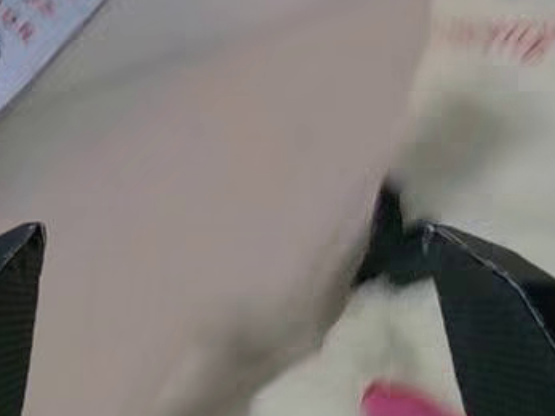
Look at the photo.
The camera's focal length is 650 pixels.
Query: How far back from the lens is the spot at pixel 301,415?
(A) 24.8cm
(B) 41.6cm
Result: (B) 41.6cm
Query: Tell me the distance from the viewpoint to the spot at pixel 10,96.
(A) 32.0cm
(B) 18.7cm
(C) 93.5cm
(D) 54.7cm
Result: (A) 32.0cm
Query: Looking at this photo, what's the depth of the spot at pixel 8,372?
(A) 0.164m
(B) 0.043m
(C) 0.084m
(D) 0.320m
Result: (C) 0.084m
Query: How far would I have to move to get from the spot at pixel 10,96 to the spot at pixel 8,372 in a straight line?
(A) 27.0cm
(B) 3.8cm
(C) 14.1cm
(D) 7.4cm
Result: (A) 27.0cm
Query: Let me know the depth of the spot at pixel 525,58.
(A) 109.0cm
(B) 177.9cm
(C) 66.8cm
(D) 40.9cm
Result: (C) 66.8cm
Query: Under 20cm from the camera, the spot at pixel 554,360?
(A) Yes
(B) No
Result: (A) Yes
